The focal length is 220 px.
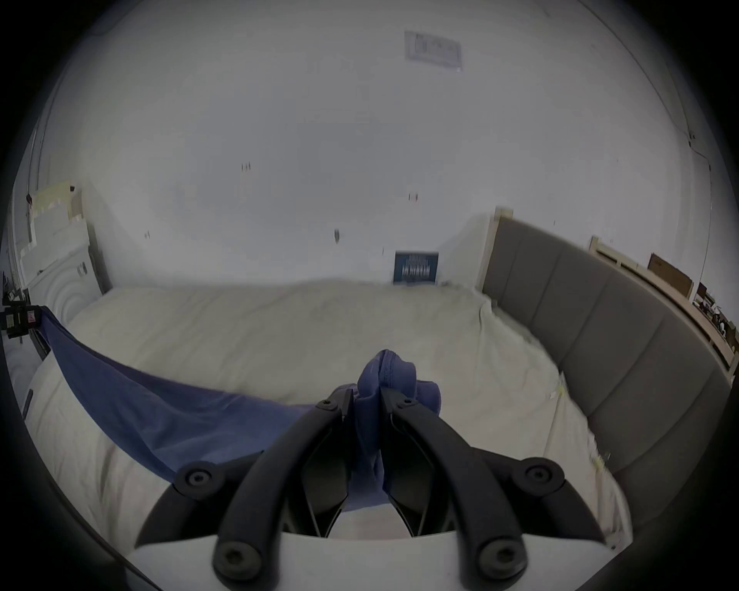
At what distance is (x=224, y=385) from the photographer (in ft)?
1.21

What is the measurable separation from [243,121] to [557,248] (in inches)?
41.85

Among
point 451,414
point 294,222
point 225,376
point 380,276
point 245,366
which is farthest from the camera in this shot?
point 380,276

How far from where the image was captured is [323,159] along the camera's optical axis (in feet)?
2.11

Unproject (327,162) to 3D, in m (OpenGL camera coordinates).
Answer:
(-0.146, 0.455, -0.650)

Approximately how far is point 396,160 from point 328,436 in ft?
2.60

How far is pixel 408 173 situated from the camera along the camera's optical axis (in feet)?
2.24

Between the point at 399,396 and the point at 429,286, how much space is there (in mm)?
754

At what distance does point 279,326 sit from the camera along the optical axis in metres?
0.56

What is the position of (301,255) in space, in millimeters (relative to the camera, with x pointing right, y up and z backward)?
(-263, 156, -806)

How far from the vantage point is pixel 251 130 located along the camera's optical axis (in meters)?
0.56

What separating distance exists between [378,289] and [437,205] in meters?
0.38

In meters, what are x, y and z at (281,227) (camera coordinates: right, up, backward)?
(-0.328, 0.255, -0.747)

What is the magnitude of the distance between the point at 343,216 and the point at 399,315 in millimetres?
403

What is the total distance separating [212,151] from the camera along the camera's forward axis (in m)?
0.56

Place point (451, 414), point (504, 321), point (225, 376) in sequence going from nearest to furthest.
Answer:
1. point (451, 414)
2. point (225, 376)
3. point (504, 321)

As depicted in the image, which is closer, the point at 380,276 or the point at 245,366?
the point at 245,366

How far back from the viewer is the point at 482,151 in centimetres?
63.8

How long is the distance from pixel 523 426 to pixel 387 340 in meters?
0.36

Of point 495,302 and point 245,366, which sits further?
point 495,302

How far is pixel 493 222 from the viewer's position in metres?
0.72

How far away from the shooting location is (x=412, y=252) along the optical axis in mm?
831

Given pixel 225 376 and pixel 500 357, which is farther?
pixel 500 357
